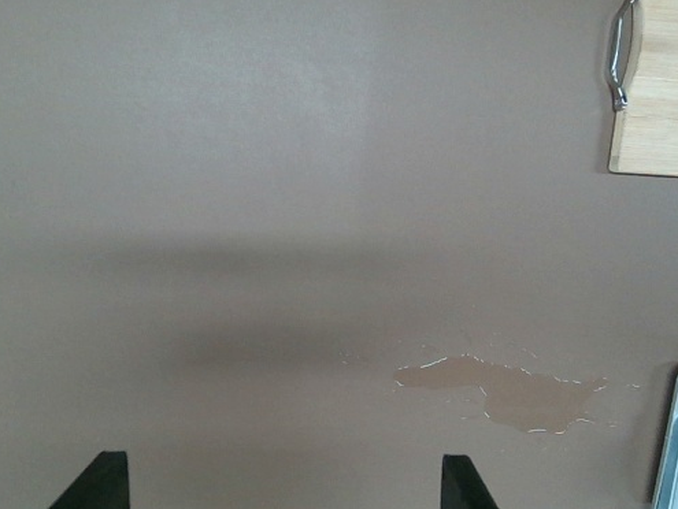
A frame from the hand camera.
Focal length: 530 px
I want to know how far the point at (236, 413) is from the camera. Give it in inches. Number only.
21.1
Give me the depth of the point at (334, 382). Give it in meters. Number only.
0.546
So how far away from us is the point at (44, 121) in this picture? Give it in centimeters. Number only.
46.1
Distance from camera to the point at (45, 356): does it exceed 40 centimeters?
yes
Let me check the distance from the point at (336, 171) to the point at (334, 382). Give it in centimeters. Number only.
21.4
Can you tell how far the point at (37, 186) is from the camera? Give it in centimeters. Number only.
46.9
